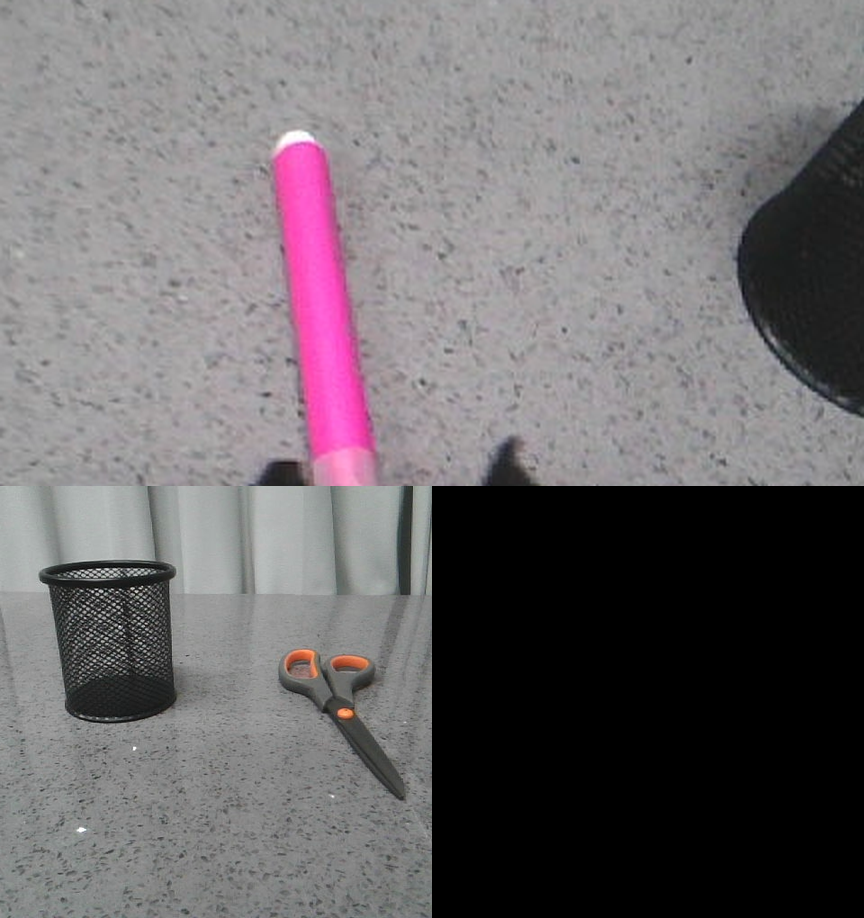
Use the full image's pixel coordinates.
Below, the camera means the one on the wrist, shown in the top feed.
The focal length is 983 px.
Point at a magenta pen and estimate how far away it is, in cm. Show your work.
Position in the image: (322, 343)
Endpoints: (300, 376), (358, 368)
Apparent size = √((358 − 300)² + (376 − 368)²) = 59 px
Physical size ≈ 1.5 cm
Distance = focal length × physical size / apparent size = 983 × 1.5 / 59 = 25.0 cm
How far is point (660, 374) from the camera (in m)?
0.277
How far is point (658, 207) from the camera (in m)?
0.307
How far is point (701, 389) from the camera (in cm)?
27.7
